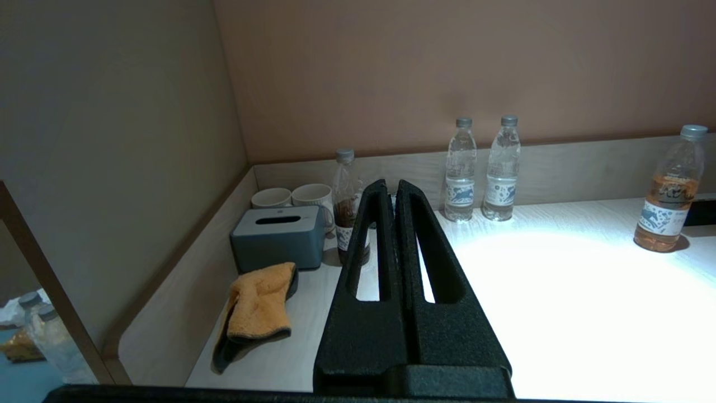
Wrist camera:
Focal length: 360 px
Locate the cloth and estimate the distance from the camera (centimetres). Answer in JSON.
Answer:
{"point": [260, 308], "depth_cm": 58.0}
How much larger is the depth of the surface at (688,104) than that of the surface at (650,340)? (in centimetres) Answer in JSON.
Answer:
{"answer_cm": 28.4}
